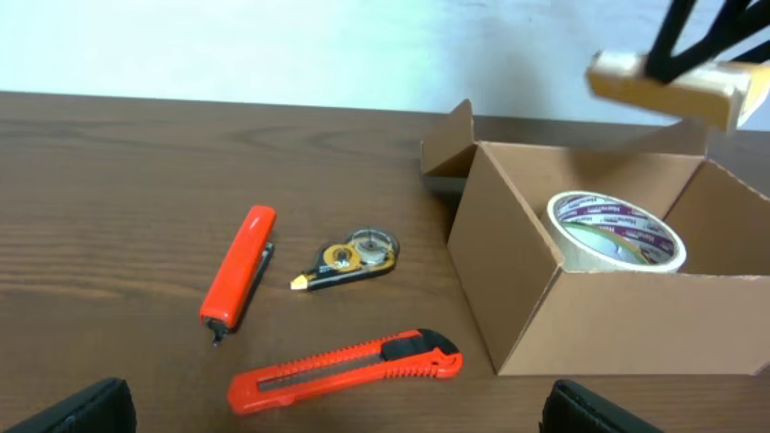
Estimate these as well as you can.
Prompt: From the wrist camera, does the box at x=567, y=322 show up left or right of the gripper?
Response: Right, that's it.

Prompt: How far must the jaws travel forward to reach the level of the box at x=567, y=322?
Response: I'd say 13.7 centimeters.

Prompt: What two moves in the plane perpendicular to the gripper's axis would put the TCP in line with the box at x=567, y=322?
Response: It's 13.3 centimeters to the right and 7.7 centimeters down.

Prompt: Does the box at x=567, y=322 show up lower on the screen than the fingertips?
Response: No.

